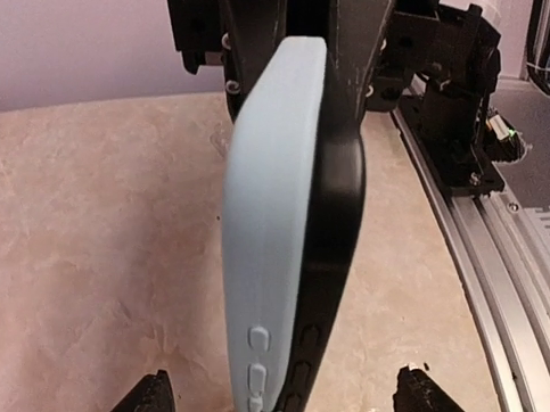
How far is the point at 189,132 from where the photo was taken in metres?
0.453

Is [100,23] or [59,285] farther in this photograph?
[100,23]

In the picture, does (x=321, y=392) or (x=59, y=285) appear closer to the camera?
(x=321, y=392)

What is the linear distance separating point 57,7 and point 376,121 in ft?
1.686

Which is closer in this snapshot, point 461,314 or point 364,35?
point 364,35

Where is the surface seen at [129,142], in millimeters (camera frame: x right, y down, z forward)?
(-169, -73, 443)

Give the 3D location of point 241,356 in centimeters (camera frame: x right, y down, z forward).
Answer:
(-0.5, 2.5, 6.3)

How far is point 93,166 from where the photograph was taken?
0.410 metres

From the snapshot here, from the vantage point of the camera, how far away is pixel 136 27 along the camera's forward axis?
1.801ft

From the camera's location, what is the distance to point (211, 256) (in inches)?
12.04

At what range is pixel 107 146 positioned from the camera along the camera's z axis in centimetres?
43.9

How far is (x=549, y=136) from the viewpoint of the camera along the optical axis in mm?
429

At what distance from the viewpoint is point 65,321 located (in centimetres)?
25.8

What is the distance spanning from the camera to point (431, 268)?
0.946ft

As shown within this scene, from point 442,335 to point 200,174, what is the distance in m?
0.262

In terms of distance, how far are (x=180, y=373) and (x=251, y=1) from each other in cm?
21.3

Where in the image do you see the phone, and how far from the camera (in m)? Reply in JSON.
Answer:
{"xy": [336, 216], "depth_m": 0.051}

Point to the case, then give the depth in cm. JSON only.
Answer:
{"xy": [275, 240], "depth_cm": 5.0}

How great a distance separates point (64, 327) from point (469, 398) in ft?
0.902
